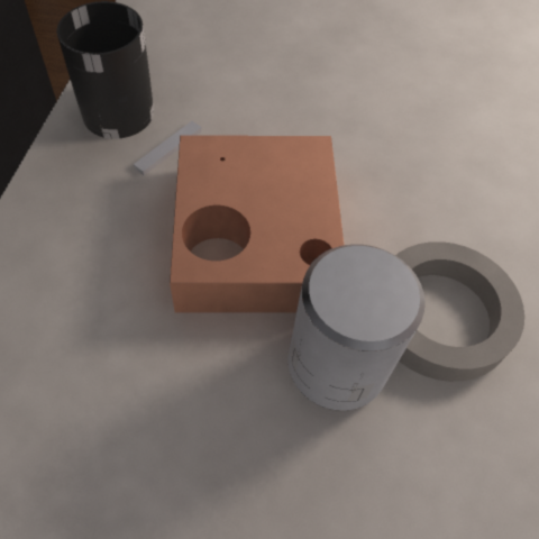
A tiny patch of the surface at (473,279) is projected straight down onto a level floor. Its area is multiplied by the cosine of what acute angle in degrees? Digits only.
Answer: 90
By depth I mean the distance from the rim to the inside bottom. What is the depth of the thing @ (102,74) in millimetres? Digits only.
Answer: 91
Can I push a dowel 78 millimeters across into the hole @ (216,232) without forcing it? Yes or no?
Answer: No.
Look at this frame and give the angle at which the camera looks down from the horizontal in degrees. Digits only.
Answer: 58
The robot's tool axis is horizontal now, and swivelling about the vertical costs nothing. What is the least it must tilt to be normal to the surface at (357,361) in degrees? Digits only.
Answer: 0
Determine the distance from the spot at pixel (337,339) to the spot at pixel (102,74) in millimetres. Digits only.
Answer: 314
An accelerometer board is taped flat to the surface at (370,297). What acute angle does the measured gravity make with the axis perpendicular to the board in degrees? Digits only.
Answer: 0
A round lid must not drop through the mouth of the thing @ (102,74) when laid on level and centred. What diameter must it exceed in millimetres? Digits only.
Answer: 68
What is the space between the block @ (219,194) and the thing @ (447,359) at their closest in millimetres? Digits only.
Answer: 25
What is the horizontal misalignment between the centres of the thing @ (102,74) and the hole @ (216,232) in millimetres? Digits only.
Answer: 204
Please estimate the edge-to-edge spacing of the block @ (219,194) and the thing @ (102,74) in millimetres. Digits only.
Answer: 65
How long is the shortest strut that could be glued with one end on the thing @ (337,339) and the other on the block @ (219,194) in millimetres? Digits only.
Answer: 7
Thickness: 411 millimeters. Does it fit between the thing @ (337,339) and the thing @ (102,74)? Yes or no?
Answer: No.
